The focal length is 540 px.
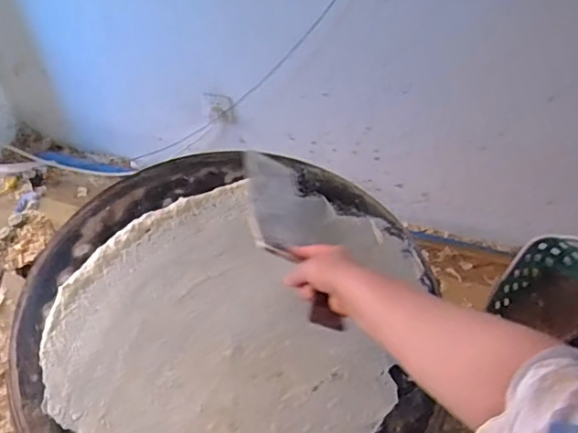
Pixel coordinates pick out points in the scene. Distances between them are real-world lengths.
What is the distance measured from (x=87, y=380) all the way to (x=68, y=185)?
1.232 metres

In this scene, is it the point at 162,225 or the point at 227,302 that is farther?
the point at 162,225

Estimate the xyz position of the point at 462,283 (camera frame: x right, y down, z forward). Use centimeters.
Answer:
(47.8, 18.5, 156.1)

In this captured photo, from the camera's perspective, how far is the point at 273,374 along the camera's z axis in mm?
670

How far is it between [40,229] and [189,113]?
2.499 feet

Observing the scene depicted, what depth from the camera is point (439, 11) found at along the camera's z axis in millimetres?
1129

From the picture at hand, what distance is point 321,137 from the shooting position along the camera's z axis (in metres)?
1.482

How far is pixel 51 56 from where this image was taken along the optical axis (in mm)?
1535

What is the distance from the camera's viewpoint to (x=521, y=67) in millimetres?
1152

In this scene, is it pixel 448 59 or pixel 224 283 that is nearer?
pixel 224 283

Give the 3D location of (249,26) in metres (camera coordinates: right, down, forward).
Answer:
(-0.099, -0.466, 1.293)

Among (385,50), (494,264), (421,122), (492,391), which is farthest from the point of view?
(494,264)

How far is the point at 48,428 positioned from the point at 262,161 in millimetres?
458

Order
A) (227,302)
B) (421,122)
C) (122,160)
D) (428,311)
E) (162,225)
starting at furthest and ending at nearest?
(122,160) → (421,122) → (162,225) → (227,302) → (428,311)

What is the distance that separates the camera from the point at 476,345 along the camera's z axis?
45.3cm

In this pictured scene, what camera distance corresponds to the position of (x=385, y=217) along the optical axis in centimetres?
83.2

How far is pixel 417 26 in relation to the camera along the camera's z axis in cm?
117.1

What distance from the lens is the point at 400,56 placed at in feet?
4.036

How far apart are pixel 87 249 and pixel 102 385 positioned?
0.693 feet

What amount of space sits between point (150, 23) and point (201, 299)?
95.2cm

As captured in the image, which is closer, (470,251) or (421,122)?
(421,122)

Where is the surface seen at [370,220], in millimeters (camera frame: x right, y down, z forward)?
(122, 5, 833)

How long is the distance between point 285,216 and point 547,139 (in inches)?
32.58
